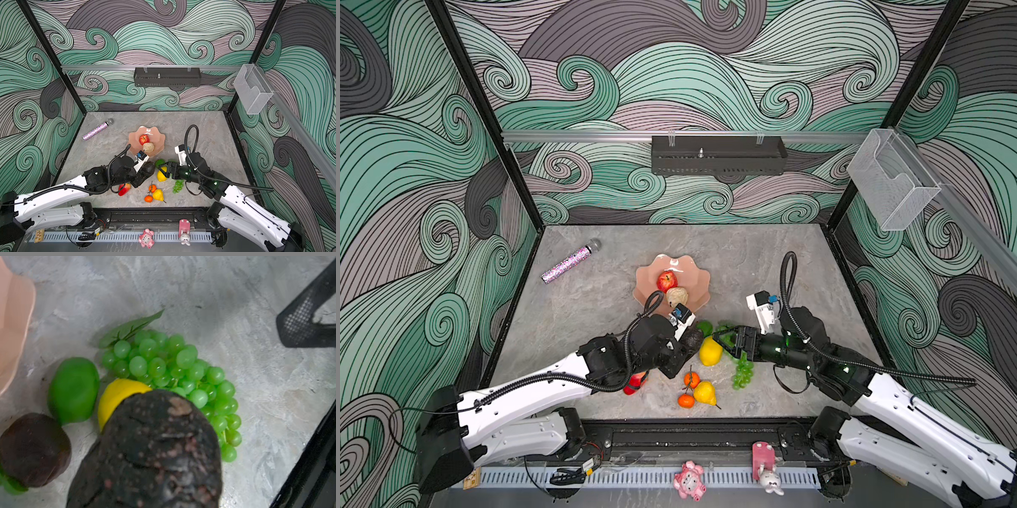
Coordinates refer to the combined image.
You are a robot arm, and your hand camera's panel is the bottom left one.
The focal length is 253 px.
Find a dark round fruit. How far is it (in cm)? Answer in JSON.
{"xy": [34, 448], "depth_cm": 20.1}
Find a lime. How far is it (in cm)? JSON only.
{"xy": [72, 389], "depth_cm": 23.4}
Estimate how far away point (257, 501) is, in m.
0.278
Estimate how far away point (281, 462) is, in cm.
29.9
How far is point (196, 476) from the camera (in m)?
0.070
